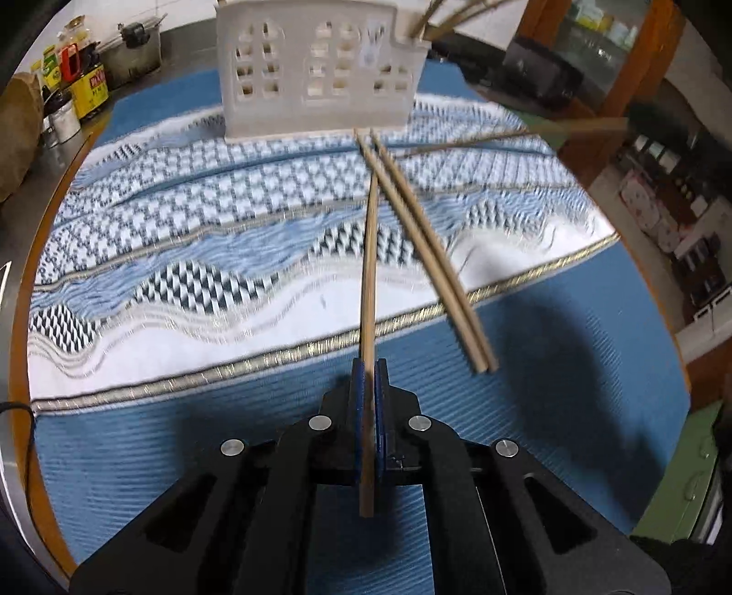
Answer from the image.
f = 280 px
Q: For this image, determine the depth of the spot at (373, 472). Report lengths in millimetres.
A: 107 mm
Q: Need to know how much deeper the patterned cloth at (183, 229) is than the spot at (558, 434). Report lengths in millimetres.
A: 22 mm
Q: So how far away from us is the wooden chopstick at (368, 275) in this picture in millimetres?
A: 174 mm
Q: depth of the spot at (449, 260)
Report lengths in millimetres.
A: 193 mm
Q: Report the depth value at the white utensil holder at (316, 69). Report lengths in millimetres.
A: 178 mm
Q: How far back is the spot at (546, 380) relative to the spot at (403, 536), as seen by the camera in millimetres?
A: 57 mm
